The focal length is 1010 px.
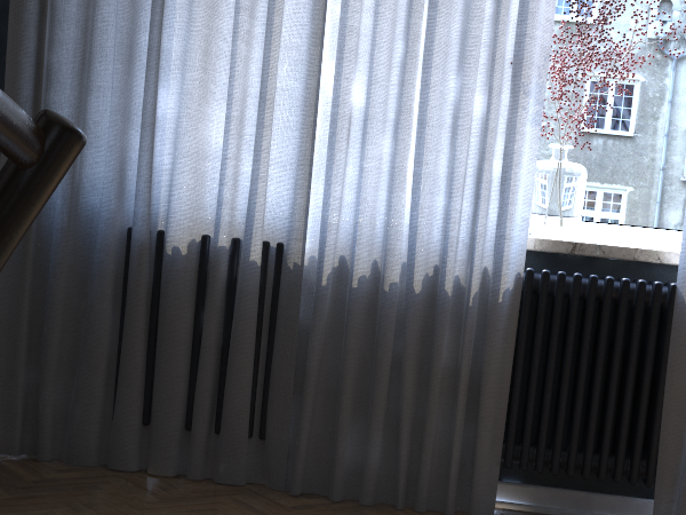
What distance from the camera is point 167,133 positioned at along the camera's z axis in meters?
3.12

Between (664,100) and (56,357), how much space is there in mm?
2062

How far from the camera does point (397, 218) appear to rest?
9.59ft

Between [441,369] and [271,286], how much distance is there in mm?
572

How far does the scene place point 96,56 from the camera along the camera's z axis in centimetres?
315

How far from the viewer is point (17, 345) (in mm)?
3142

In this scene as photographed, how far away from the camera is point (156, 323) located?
10.2 feet

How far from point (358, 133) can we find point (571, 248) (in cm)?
72

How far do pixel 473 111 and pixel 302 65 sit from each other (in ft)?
1.72

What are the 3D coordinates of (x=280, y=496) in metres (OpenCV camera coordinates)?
(-0.19, 0.71, 2.97)

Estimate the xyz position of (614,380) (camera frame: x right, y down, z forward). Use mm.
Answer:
(786, 355, 2882)

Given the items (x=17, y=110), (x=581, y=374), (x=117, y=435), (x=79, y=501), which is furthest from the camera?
(x=117, y=435)

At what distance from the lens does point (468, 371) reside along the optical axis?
9.49ft

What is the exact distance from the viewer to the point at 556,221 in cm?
304

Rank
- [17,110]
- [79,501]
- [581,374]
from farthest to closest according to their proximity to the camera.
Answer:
[581,374] → [79,501] → [17,110]

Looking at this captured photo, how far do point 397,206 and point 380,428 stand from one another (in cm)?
65

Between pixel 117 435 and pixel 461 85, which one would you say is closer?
pixel 461 85

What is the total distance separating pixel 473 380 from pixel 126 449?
1075mm

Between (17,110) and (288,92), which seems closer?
(17,110)

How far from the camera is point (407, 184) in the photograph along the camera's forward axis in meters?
2.97

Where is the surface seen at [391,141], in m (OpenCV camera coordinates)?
(0.14, -0.33, 2.98)

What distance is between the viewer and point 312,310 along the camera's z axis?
9.73 feet

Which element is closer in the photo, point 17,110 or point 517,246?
point 17,110
